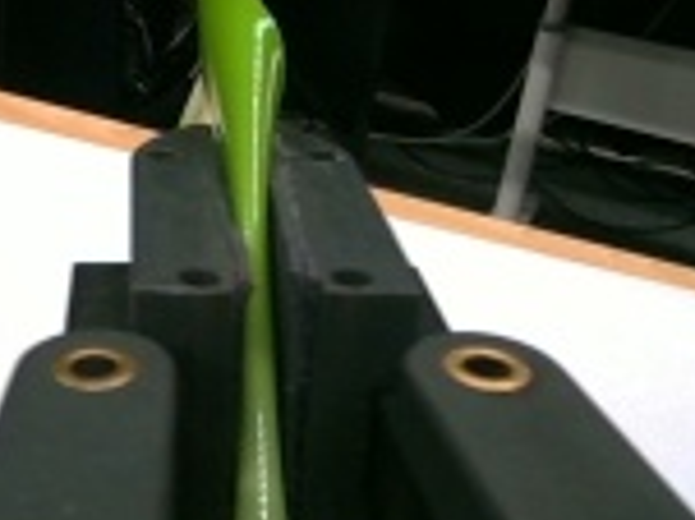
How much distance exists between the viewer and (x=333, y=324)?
7.9 centimetres

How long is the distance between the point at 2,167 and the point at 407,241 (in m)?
0.204

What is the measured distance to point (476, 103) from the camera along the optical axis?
2.062m

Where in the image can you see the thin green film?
(241,57)

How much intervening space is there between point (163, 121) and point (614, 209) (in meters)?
0.849

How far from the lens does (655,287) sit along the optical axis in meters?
0.472

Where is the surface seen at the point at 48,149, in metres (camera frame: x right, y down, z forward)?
(-0.158, -0.058, 0.510)

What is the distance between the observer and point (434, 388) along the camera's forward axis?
7.2 cm

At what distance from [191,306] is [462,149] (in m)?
2.049

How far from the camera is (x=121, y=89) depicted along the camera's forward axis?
1.696 meters

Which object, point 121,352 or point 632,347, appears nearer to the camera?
point 121,352

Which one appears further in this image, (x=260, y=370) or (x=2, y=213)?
(x=2, y=213)

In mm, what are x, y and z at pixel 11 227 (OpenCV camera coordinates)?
(-154, -14, 442)

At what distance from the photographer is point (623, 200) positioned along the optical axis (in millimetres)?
2017

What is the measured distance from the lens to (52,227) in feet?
1.465

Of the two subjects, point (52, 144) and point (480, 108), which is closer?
point (52, 144)

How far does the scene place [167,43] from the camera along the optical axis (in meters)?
1.874

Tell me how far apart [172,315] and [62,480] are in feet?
0.070
